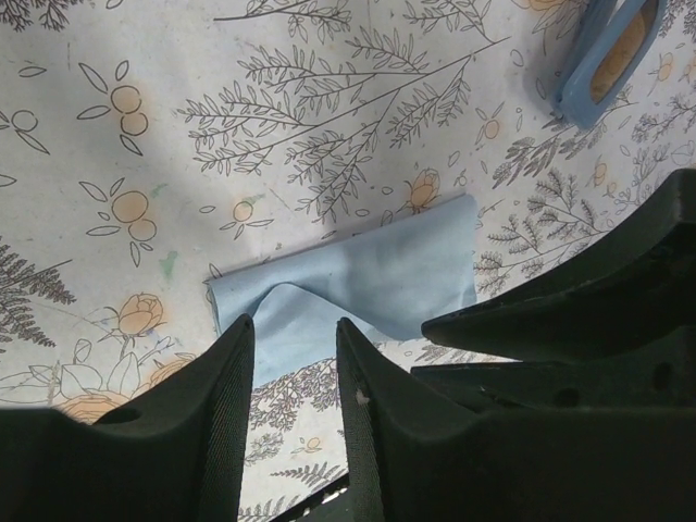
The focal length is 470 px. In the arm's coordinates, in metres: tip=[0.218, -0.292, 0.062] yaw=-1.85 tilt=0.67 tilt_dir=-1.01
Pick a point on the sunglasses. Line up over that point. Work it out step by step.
Sunglasses: at (607, 56)
Spot straight below the gripper: (236, 265)
Offset right in the picture ≈ 0.183 m
Offset up in the picture ≈ 0.083 m
Picture right, in the arm's axes = (cos(yaw), sin(yaw)) = (cos(-1.85), sin(-1.85)) = (-0.276, -0.961)
Picture up, in the arm's axes = (-sin(yaw), cos(yaw)) = (0.961, -0.276)
Move = offset right * picture right + offset up * picture up = 0.183 * (-0.276, -0.961) + 0.083 * (0.961, -0.276) = (0.029, -0.199) m
Target = tip + move = (0.218, -0.292) + (0.029, -0.199) = (0.247, -0.491) m
Length of the move = sqrt(0.029^2 + (-0.199)^2) = 0.201 m
Lined up already (within 0.02 m)? 0.201 >= 0.02, so no
